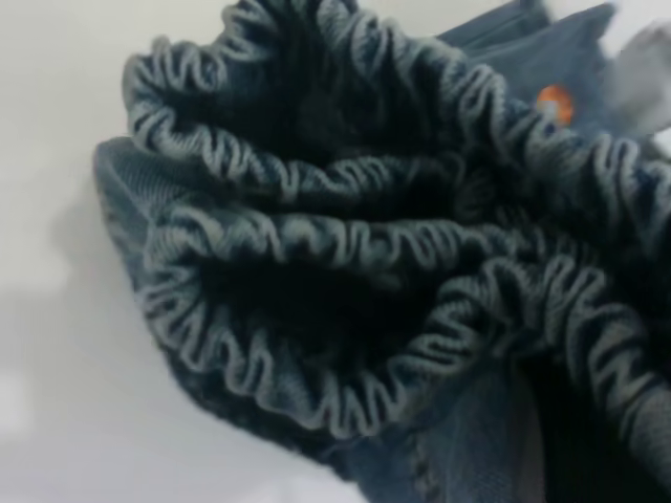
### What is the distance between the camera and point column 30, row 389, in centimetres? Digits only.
25.3

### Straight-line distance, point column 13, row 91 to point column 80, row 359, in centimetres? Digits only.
12.2

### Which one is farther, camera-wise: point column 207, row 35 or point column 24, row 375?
point column 207, row 35

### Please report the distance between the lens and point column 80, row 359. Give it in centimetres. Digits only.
26.3

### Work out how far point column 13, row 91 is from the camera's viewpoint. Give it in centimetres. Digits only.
28.4

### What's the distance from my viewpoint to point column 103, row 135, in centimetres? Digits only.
29.3

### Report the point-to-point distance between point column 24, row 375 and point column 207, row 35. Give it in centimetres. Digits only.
18.4

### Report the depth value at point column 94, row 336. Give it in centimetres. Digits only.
26.7

